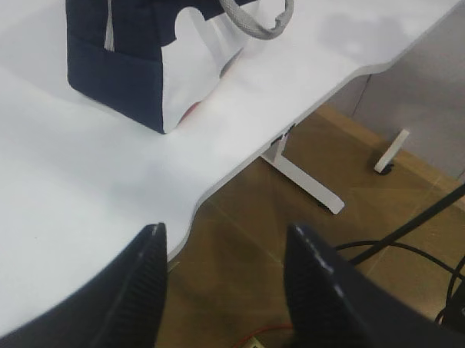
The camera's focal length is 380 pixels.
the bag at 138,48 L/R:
Left.
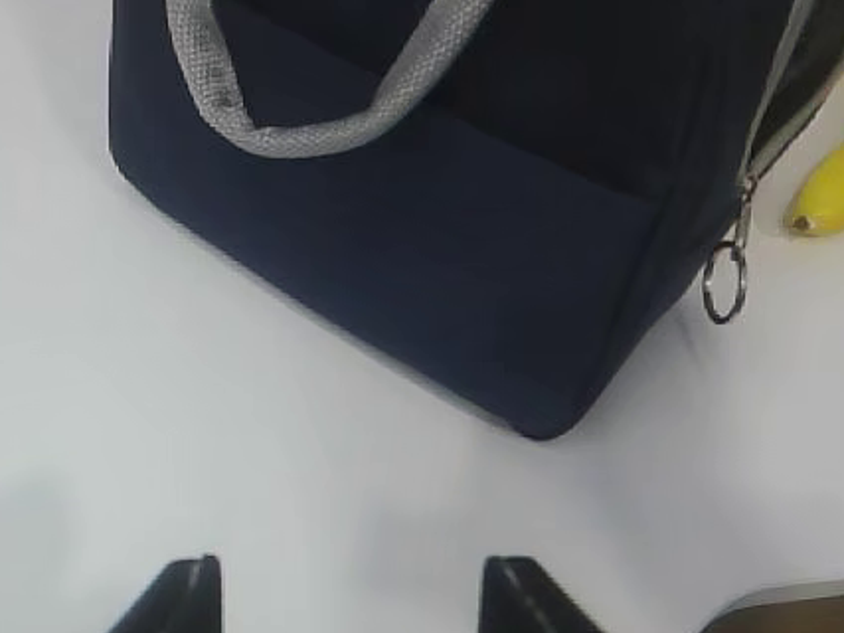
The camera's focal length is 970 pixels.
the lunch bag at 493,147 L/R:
Right.
